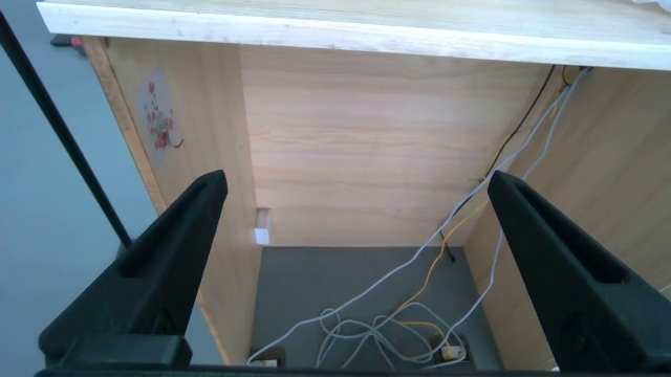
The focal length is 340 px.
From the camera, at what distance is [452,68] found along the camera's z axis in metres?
0.76

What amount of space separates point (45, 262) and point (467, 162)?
4.383 feet

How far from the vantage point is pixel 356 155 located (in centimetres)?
91.5

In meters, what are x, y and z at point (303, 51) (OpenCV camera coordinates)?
(-0.062, -0.298, 0.709)

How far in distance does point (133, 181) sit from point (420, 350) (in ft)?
3.96

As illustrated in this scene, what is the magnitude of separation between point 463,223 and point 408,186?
0.27 metres

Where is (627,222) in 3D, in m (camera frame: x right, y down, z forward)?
(0.545, 0.048, 0.636)

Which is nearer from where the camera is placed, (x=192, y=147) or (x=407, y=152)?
(x=192, y=147)

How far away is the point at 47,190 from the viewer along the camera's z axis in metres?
1.26

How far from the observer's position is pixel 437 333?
41.18 inches

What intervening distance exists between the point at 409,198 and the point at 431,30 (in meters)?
0.85

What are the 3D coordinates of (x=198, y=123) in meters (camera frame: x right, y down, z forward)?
(-0.184, -0.100, 0.470)

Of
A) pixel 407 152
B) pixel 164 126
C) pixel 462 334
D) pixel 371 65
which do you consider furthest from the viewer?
pixel 462 334

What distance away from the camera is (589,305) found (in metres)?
0.08

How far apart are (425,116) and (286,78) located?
344mm

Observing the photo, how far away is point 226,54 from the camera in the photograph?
0.61 metres

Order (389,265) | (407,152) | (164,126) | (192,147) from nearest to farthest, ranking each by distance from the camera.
(164,126), (192,147), (407,152), (389,265)

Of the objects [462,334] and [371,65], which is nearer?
[371,65]

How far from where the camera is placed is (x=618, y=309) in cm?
7.4

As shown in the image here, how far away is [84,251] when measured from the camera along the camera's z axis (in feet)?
3.73

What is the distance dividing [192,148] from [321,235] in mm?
744

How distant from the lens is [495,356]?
3.363ft

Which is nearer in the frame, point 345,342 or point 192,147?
point 192,147
